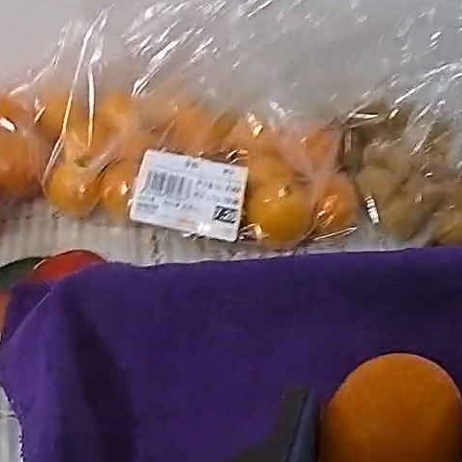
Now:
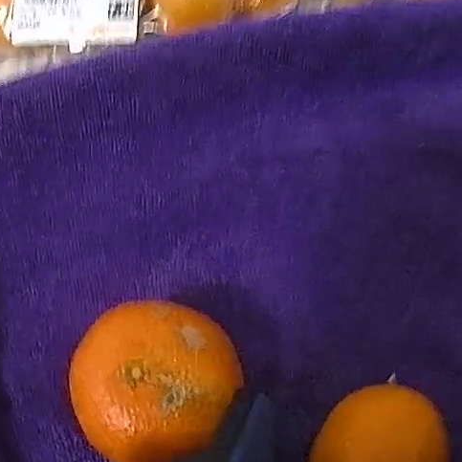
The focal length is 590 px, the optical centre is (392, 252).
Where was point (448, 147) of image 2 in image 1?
[457, 356]
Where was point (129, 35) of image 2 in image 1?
[231, 235]
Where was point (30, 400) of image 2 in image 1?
out of view
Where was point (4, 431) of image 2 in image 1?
out of view
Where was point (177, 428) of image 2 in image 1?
out of view
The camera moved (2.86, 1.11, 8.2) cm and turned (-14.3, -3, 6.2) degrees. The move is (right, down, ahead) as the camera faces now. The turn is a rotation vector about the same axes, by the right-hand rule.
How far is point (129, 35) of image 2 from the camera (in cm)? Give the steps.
In image 1: (231, 235)
Lens distortion: too large to triangulate
Depth by eye ≈ 19.3 cm
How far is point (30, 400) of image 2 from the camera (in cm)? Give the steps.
In image 1: out of view, so can't triangulate
Depth by eye ≈ 13.4 cm
